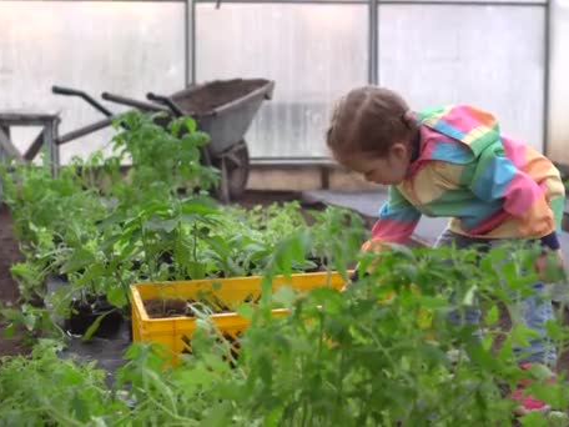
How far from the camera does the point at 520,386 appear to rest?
3041 millimetres

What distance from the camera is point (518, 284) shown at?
2008 mm

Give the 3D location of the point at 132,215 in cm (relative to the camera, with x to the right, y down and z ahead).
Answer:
(-48, 1, 391)

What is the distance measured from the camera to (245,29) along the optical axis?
1049 cm

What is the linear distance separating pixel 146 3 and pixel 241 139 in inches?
64.1

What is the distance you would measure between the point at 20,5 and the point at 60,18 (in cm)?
33

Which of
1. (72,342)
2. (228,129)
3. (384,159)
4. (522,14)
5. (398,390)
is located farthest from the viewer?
(522,14)

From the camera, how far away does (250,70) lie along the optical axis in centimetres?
1056

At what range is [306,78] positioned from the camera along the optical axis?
10647 millimetres

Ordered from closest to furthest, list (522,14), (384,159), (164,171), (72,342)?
(384,159), (72,342), (164,171), (522,14)

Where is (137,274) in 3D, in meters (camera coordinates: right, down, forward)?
(-0.49, 0.20, 4.11)

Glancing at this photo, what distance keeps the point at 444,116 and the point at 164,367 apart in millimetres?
980

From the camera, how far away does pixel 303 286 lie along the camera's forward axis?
12.4ft

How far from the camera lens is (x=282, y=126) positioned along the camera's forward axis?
10581mm

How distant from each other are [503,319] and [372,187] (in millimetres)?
5267

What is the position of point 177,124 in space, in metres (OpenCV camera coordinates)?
(-0.51, -0.42, 5.87)

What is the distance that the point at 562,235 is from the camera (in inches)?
278

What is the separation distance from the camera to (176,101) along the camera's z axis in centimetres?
930

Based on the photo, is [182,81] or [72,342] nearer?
[72,342]

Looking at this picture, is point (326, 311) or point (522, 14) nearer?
point (326, 311)

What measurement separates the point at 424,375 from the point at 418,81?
876 cm

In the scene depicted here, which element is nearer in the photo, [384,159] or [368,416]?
[368,416]

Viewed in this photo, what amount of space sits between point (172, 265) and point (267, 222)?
1.72 meters
